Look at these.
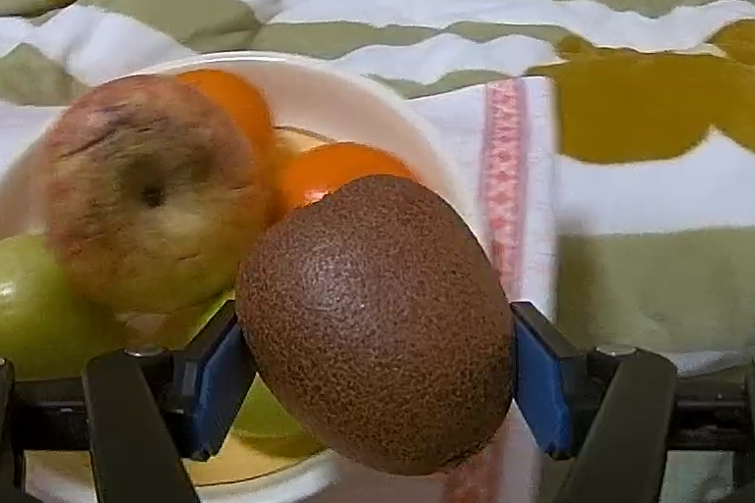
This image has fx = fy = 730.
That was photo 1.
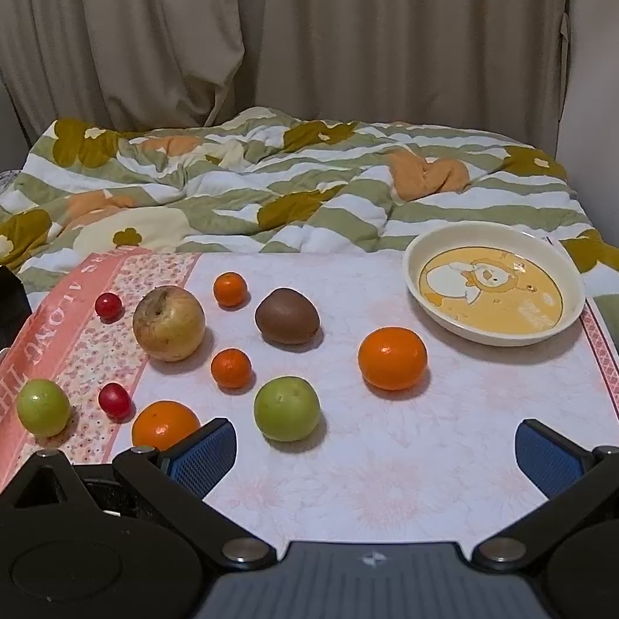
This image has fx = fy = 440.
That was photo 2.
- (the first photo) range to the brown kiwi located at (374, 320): 0.115 m
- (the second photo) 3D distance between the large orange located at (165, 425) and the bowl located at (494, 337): 0.285 m
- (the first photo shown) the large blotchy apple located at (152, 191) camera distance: 0.201 m
